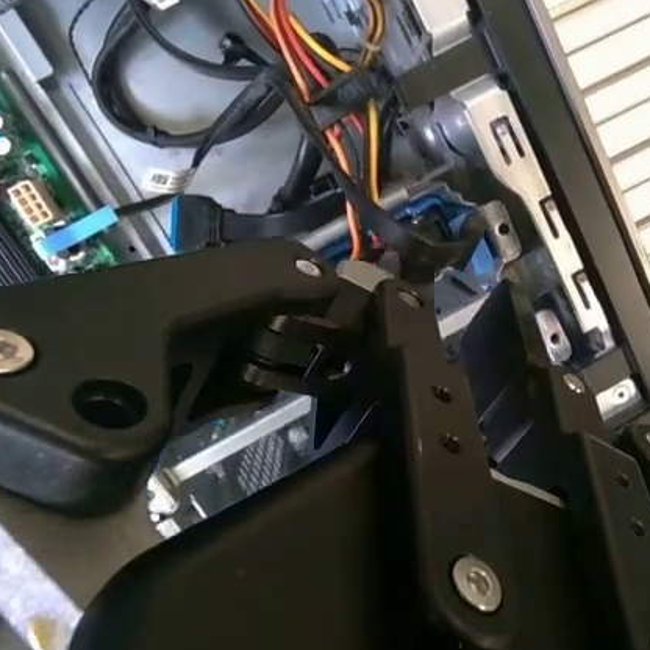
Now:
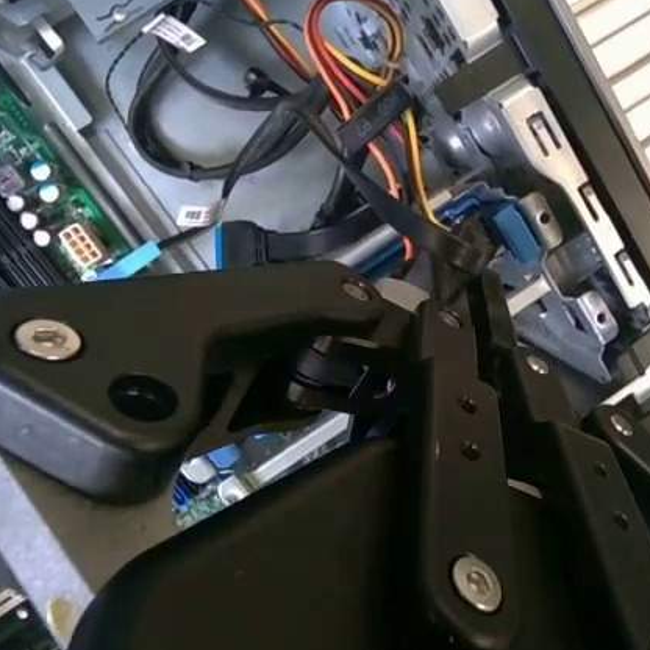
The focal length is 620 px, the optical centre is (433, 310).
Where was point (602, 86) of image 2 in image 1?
[574, 97]
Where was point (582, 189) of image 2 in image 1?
[543, 203]
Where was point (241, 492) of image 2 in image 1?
[159, 490]
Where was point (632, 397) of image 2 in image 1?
hidden
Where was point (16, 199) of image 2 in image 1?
out of view
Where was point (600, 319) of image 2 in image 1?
[554, 339]
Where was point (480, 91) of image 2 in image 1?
[445, 87]
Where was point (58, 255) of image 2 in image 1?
[7, 212]
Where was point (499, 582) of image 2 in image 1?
on the gripper
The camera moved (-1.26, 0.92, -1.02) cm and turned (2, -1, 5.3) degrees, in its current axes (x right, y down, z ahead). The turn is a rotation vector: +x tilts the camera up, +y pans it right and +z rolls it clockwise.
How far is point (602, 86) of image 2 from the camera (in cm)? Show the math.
Same point in image 1: (574, 97)
Lens distortion: small
Corrected for the turn = (574, 97) rotated by (-2, 1, -5.3) degrees = (565, 108)
Parallax in x = 565 - 602 = -37 px
Pixels from centre = 565 - 433 = 132 px
Depth = (focal length * move right - pixels from centre * move ahead) / parallax = (620 * (-1.26) - 132 * (-1.02)) / (-37) = (-781.2 - (-134.64)) / (-37) = -646.56 / (-37) = 17.5 cm
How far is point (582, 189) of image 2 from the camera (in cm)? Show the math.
Same point in image 1: (543, 203)
Lens distortion: small
Corrected for the turn = (543, 203) rotated by (-2, 1, -5.3) degrees = (544, 215)
Parallax in x = 544 - 582 = -38 px
Pixels from centre = 544 - 433 = 111 px
Depth = (focal length * move right - pixels from centre * move ahead) / parallax = (620 * (-1.26) - 111 * (-1.02)) / (-38) = (-781.2 - (-113.22)) / (-38) = -667.98 / (-38) = 17.6 cm
